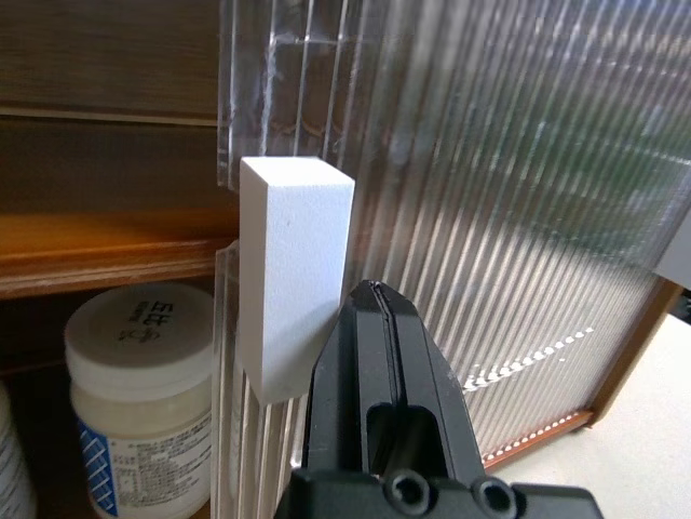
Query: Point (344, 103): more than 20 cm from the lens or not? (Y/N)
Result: N
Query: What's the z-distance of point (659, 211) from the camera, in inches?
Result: The camera is 7.8 in from point (659, 211).
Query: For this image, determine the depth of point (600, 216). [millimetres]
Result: The camera is 173 mm from point (600, 216).
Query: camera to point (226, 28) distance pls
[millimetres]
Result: Roughly 83 mm.
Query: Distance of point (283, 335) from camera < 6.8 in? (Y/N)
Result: Y
